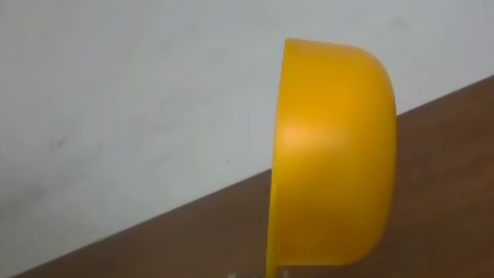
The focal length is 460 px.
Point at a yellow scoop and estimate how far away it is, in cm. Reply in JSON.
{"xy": [334, 141], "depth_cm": 9.2}
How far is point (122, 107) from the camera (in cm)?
55.6
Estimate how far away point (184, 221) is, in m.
0.620
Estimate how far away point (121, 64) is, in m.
0.517
